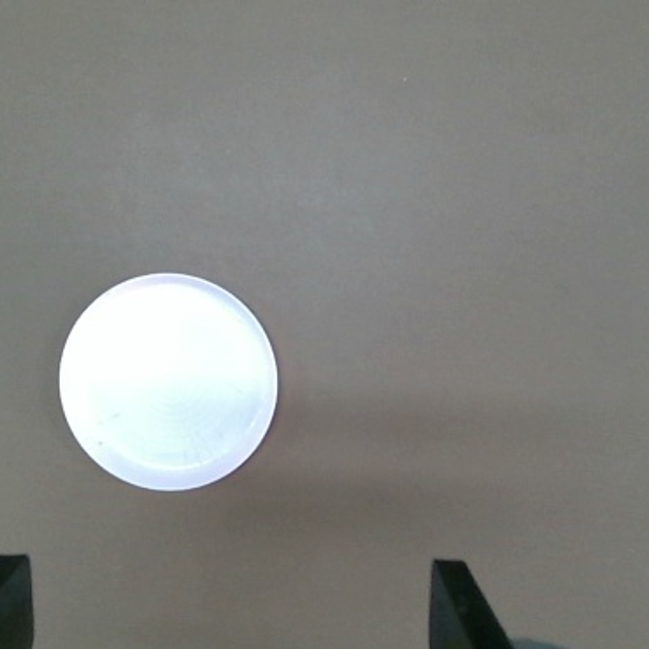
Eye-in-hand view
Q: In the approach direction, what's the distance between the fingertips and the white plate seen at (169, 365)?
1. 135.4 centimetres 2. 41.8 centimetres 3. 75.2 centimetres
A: 2
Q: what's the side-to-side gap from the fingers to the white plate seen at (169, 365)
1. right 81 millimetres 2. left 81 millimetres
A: 2
